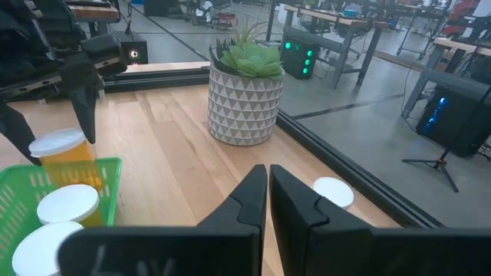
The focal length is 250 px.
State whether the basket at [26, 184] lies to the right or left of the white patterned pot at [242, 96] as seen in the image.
left
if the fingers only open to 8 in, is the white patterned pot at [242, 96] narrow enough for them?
yep
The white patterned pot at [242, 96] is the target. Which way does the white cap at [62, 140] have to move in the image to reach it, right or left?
right
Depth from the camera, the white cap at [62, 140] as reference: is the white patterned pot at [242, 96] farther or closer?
farther
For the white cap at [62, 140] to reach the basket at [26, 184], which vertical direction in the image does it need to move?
down
